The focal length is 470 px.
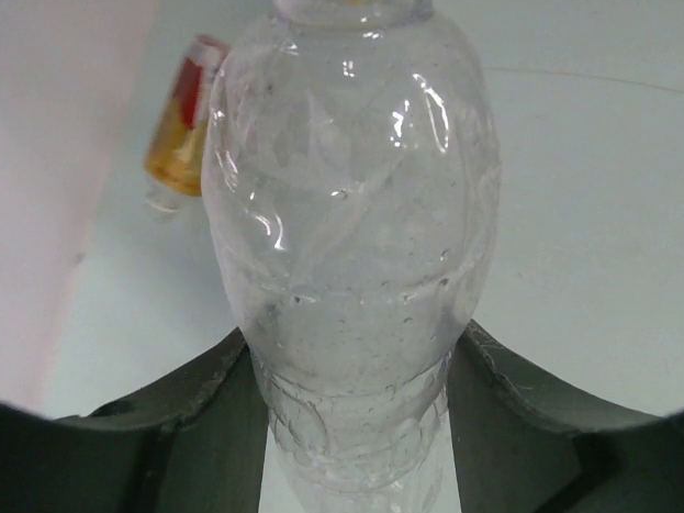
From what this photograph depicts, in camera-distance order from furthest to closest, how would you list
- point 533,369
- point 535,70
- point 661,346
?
point 535,70, point 661,346, point 533,369

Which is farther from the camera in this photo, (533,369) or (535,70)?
(535,70)

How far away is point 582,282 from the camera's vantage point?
0.925 ft

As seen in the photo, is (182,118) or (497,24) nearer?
(497,24)

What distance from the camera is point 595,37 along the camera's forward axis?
0.29 metres

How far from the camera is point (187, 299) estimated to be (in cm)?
50.6

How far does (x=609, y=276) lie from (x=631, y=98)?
0.360 ft

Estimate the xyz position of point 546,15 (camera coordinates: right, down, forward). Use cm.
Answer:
(14.0, -16.5, 31.3)

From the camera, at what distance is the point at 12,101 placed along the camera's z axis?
0.56m

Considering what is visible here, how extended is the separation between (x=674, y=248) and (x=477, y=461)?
0.23 m

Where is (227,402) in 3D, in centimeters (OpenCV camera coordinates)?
(-2.3, 3.0, 9.9)

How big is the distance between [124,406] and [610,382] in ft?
0.90

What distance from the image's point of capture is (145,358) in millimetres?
540

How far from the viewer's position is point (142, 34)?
2.055ft

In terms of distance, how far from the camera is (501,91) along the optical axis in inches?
12.85

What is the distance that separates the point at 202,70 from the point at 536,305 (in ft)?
1.11

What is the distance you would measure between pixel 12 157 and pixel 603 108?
61.9 centimetres

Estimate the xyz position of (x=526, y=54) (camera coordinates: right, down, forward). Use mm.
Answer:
(128, -140, 318)

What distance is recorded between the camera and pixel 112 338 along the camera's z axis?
1.913 feet

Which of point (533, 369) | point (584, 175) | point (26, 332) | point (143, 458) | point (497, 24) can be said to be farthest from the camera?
point (26, 332)

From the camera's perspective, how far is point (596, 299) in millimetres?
276

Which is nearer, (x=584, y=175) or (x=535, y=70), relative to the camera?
(x=584, y=175)

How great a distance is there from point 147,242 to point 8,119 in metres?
0.21
